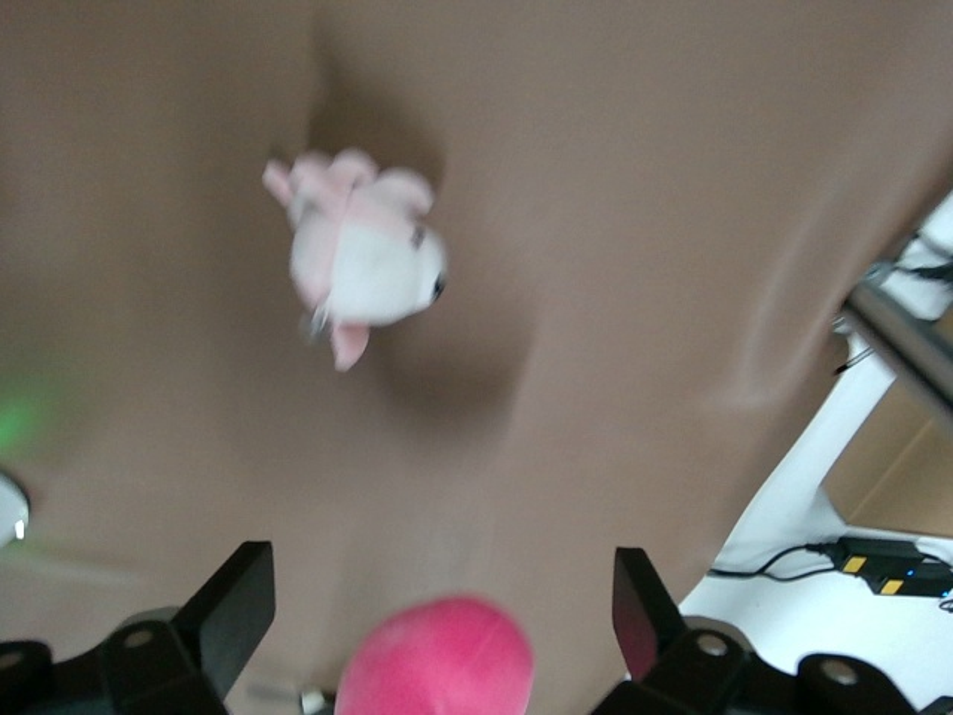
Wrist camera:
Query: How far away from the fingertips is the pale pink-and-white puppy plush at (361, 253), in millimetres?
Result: 289
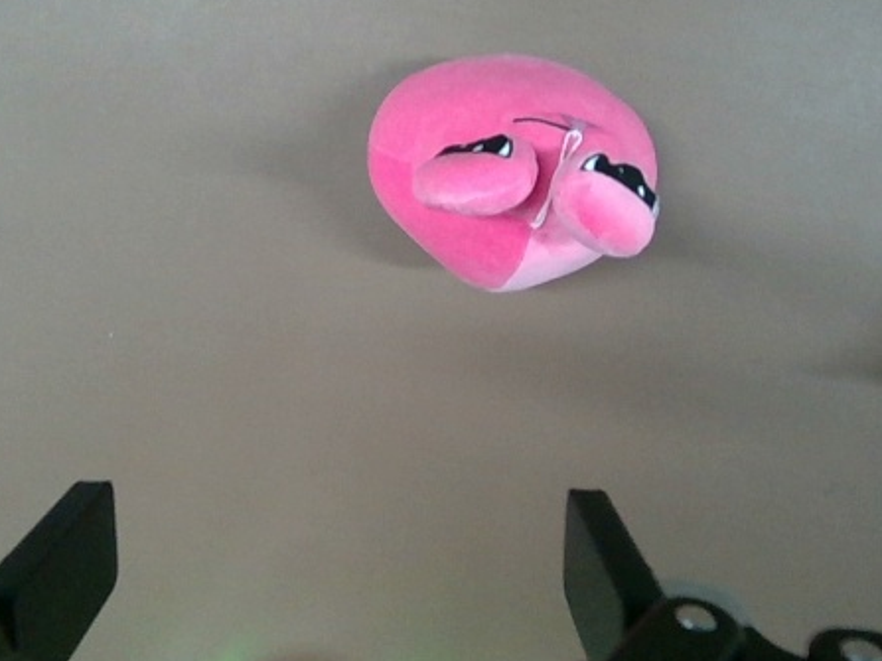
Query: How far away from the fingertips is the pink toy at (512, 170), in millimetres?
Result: 230
